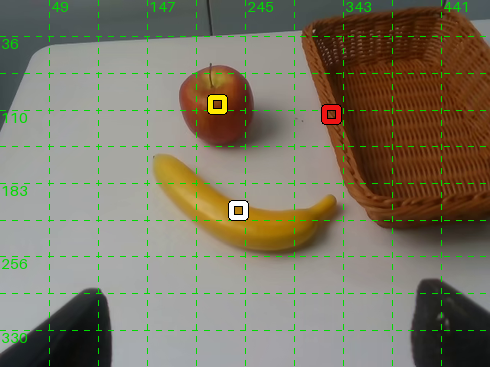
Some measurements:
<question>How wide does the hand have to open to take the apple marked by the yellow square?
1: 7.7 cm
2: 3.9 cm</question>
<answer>1</answer>
